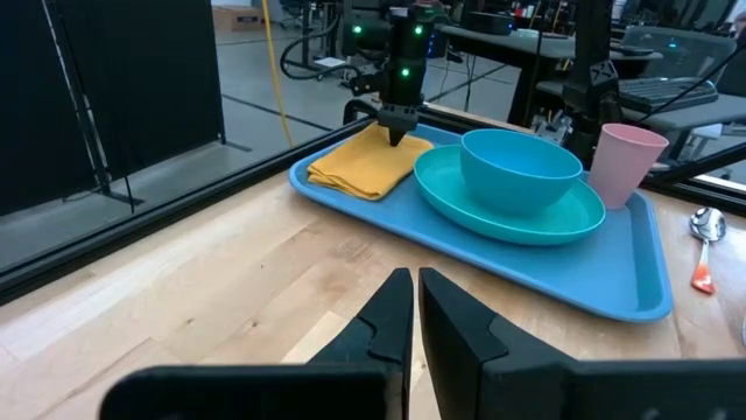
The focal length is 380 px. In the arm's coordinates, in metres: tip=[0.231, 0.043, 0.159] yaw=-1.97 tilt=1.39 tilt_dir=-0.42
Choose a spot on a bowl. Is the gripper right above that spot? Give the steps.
Bowl: at (501, 173)
Going straight down, the gripper lands: below the image
Gap right in the image ≈ 0.141 m
Gap up in the image ≈ 0.301 m
Image right, in the arm's axes = (cos(yaw), sin(yaw)) = (cos(-1.97), sin(-1.97)) = (-0.389, -0.921)
Image up, in the arm's axes = (-sin(yaw), cos(yaw)) = (0.921, -0.389)
Move = gap right × image right + gap up × image up = 0.141 × (-0.389, -0.921) + 0.301 × (0.921, -0.389) = (0.222, -0.247) m
Goal = tip + move = (0.231, 0.043) + (0.222, -0.247) = (0.453, -0.204) m
Distance to move = √(0.222² + (-0.247)²) = 0.332 m
Lined up (within 0.02 m)? 0.332 ≥ 0.02, so no
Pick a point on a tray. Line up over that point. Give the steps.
Tray: at (602, 273)
Going straight down, the gripper lands: below the image
Gap right in the image ≈ 0.260 m
Gap up in the image ≈ 0.236 m
Image right, in the arm's axes = (cos(yaw), sin(yaw)) = (cos(-1.97), sin(-1.97)) = (-0.389, -0.921)
Image up, in the arm's axes = (-sin(yaw), cos(yaw)) = (0.921, -0.389)
Move = gap right × image right + gap up × image up = 0.260 × (-0.389, -0.921) + 0.236 × (0.921, -0.389) = (0.116, -0.331) m
Goal = tip + move = (0.231, 0.043) + (0.116, -0.331) = (0.347, -0.288) m
Distance to move = √(0.116² + (-0.331)²) = 0.351 m
Lined up already (within 0.02 m)? 0.351 ≥ 0.02, so no
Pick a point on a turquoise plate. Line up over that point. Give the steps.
Turquoise plate: at (571, 217)
Going straight down, the gripper lands: below the image
Gap right in the image ≈ 0.263 m
Gap up in the image ≈ 0.331 m
Image right, in the arm's axes = (cos(yaw), sin(yaw)) = (cos(-1.97), sin(-1.97)) = (-0.389, -0.921)
Image up, in the arm's axes = (-sin(yaw), cos(yaw)) = (0.921, -0.389)
Move = gap right × image right + gap up × image up = 0.263 × (-0.389, -0.921) + 0.331 × (0.921, -0.389) = (0.203, -0.371) m
Goal = tip + move = (0.231, 0.043) + (0.203, -0.371) = (0.434, -0.328) m
Distance to move = √(0.203² + (-0.371)²) = 0.423 m
Lined up already (within 0.02 m)? 0.423 ≥ 0.02, so no
